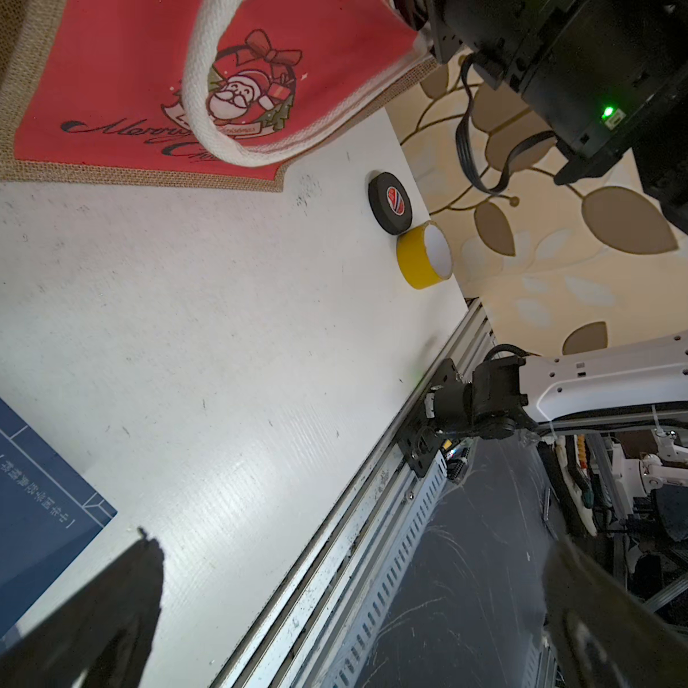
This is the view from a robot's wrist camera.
**Question:** Is the canvas bag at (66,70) still farther away than 10 cm along the line the tool tip is pointing? (Y/N)
**Answer:** Y.

**Question:** What's the lateral misalignment of the canvas bag relative to the jaws? A rough figure will do. Answer in a sentence.
**Answer:** It comes to 15 cm left.

**Question:** State the up/down offset of the canvas bag from the gripper's pointing line in the gripper frame. A rough figure will do. Answer in a sentence.
**Answer:** Offset is 12 cm up.

